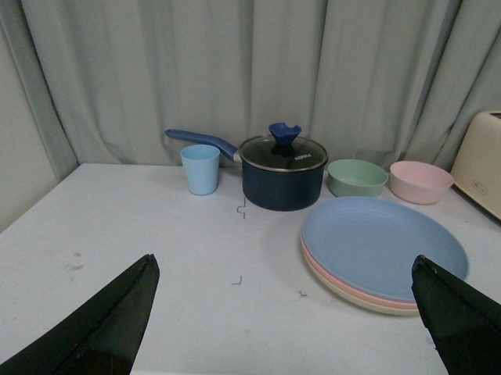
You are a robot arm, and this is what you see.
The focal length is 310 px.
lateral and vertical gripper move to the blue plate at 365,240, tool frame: 17.6 centimetres right, 24.4 centimetres down
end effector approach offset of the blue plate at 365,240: 31.3 centimetres
